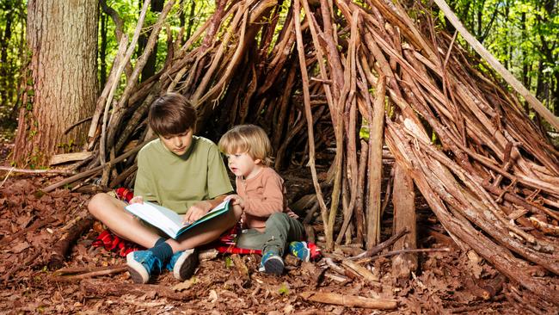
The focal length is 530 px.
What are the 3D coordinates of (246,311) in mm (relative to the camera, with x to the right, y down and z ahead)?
(-178, 830, 2873)

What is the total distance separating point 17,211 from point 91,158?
87cm

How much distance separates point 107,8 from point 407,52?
10.6ft

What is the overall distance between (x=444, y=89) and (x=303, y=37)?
1.60 metres

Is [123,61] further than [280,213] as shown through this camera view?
Yes

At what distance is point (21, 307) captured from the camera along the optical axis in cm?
283

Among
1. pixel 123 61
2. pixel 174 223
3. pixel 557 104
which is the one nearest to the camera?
pixel 174 223

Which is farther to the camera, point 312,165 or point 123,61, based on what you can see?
point 123,61

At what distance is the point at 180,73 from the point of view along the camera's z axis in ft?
15.3

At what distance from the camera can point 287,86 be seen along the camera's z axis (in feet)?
18.5

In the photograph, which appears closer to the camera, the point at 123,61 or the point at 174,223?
the point at 174,223

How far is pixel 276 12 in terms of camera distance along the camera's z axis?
4.76m

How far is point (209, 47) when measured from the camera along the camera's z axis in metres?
4.61

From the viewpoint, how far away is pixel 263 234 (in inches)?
138

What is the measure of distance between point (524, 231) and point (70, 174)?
356 centimetres

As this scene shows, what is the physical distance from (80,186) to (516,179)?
3346mm

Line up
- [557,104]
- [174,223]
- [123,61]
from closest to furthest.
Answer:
[174,223] < [123,61] < [557,104]

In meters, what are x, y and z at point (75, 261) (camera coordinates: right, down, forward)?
(-1.32, 0.67, 3.45)

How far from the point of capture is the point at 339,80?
377 cm

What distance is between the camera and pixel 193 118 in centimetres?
338

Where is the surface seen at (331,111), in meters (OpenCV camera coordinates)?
(0.37, -0.33, 3.79)

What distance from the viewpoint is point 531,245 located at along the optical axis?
10.7 ft

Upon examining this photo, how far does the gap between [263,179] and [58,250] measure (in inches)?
54.8
